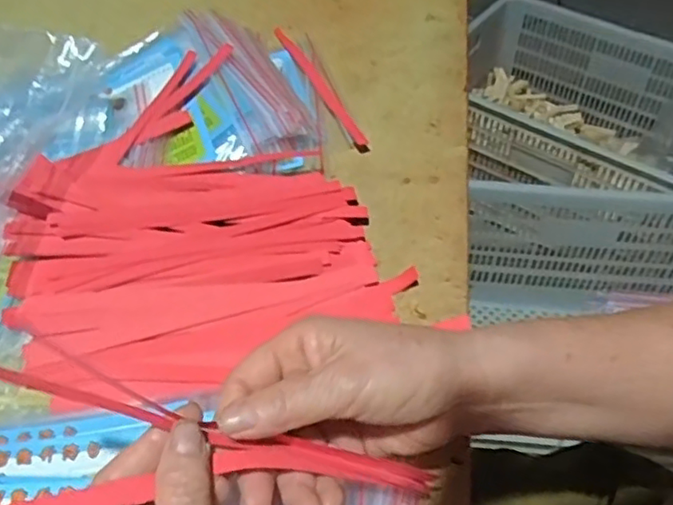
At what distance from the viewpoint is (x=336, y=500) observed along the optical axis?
0.283m

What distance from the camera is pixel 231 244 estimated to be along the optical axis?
0.448 metres

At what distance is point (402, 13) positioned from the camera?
64.6cm

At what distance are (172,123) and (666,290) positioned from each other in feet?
3.562

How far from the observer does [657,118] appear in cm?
140.8

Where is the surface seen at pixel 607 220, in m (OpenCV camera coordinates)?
(0.492, -0.057, 1.149)

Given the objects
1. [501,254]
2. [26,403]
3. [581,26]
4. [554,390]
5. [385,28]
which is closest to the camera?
[554,390]

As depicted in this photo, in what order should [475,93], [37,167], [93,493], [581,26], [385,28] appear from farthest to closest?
[475,93] → [581,26] → [385,28] → [37,167] → [93,493]

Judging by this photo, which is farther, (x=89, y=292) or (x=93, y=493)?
(x=89, y=292)

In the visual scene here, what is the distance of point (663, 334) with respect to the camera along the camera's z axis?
338 millimetres

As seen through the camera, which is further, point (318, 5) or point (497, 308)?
point (497, 308)

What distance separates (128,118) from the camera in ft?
1.736

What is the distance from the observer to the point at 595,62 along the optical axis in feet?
4.687

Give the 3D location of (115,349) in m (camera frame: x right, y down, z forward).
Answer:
(-0.144, 0.063, 0.410)

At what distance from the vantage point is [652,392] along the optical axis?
1.073 ft

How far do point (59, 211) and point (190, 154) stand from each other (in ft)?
0.351

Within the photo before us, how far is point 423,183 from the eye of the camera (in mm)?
501

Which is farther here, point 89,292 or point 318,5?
point 318,5

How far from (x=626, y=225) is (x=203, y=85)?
890mm

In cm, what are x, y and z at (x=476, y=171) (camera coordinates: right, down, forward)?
(31.2, -18.1, 141.2)

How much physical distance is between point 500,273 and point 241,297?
93.7 centimetres

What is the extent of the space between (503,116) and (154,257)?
0.954 metres

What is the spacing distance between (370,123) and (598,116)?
1182mm
